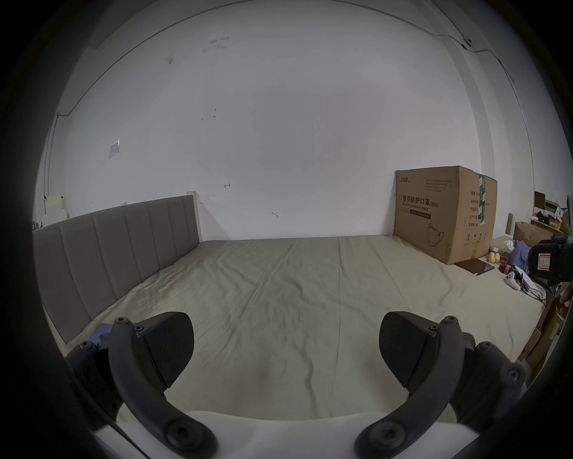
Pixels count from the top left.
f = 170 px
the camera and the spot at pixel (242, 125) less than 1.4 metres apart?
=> yes
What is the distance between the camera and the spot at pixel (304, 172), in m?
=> 1.104 metres
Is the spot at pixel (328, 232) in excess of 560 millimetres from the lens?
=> yes
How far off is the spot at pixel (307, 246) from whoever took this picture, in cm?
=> 99.1 centimetres
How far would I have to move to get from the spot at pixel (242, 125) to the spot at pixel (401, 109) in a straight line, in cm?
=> 125.8 centimetres
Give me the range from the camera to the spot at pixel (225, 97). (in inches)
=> 38.0 inches
